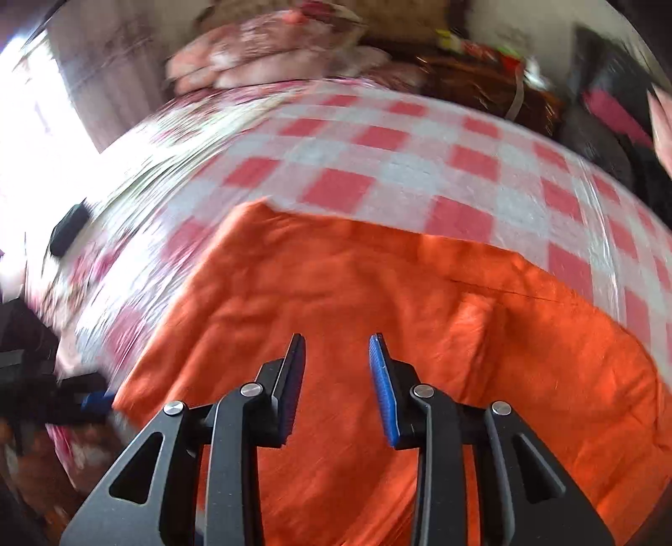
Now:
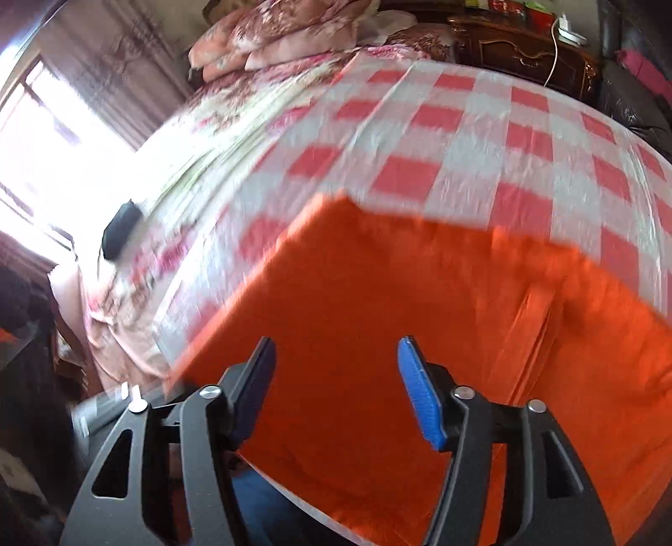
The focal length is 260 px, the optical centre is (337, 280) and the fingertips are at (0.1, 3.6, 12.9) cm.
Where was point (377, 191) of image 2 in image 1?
[309, 202]
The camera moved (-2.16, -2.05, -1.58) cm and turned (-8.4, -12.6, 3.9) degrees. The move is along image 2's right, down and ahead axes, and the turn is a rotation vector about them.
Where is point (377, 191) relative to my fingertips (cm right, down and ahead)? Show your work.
Match in image 1: (309, 202)
Lens distortion: small
With the camera's turn undone = (309, 202) rotated by (8.4, 12.6, -3.9) degrees = (360, 159)
Disparity in y = 159 - 191 = -32 px
Pixels from centre = 159 - 280 = -121 px
Depth = (focal length * move down - pixels from centre * move ahead) / disparity = (260 * (-2.05) - (-121) * (-1.58)) / (-32) = (-533 - 191.18) / (-32) = -724.18 / (-32) = 22.6 cm
Right of the camera ≈ 3.6 cm
Down from the camera ≈ -8.1 cm
Offset = (right, down, depth) - fingertips = (3.6, -8.1, 22.6) - (0.1, 3.6, 12.9) = (3.5, -11.7, 9.7) cm
Is that point where the fingertips would close? no
